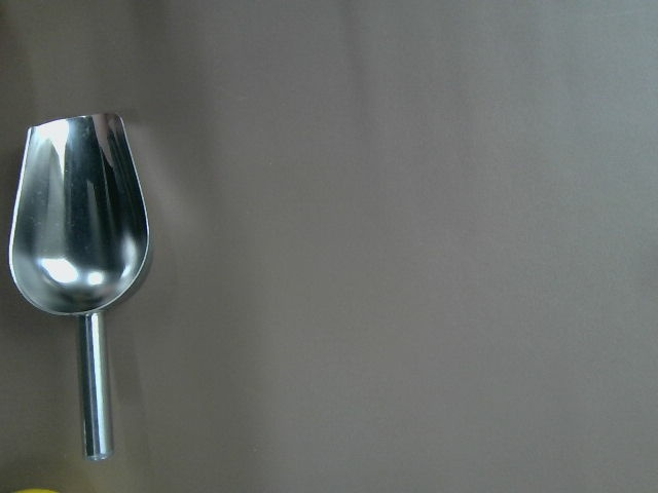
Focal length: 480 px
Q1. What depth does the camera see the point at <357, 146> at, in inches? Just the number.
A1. 13.9

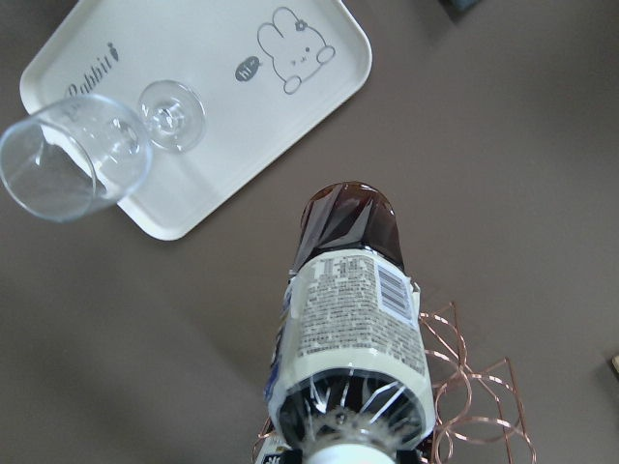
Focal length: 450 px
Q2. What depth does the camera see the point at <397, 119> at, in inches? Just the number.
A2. 17.2

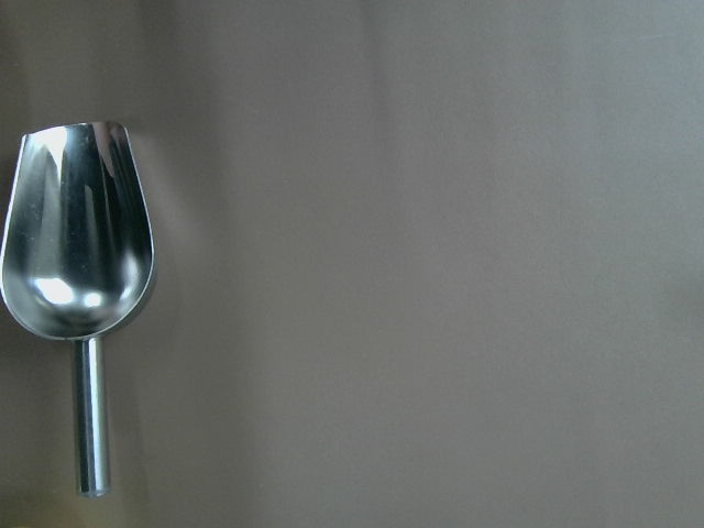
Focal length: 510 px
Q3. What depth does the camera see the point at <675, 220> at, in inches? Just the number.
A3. 14.2

